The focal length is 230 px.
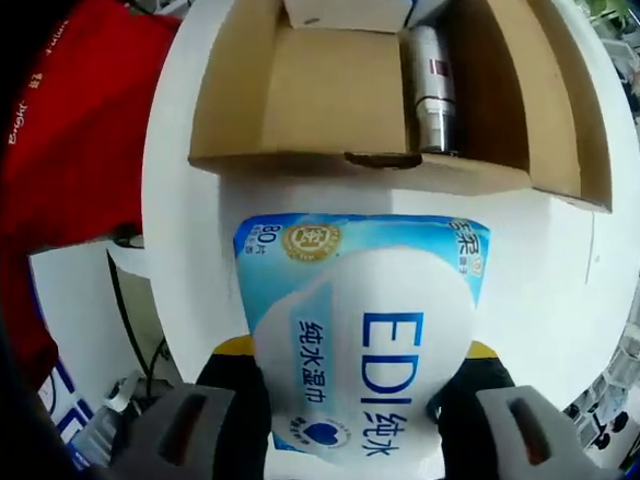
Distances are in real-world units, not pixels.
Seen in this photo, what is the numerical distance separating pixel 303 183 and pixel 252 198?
42mm

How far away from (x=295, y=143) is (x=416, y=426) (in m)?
0.181

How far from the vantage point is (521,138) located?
7.2 centimetres

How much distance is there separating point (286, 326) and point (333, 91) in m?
0.166

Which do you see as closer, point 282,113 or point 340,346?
point 340,346

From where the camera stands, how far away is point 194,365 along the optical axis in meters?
0.198

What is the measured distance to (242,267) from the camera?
7.9cm

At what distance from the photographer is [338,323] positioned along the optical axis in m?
0.064

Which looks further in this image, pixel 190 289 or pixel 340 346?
pixel 190 289

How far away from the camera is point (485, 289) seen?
171 millimetres

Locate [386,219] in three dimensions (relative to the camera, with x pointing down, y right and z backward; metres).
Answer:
(-0.007, 0.022, -0.075)

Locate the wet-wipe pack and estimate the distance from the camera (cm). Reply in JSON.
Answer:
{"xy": [363, 331], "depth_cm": 6.2}

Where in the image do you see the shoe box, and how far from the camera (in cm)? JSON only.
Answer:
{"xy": [340, 90], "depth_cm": 15.2}

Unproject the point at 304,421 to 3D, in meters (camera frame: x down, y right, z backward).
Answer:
(0.068, -0.008, -0.067)

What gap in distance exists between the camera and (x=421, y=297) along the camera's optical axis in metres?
0.059

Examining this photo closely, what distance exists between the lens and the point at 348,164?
0.088 m

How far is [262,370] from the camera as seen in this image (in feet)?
0.238

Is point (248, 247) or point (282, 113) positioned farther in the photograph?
point (282, 113)

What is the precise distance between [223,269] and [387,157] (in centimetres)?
15.6
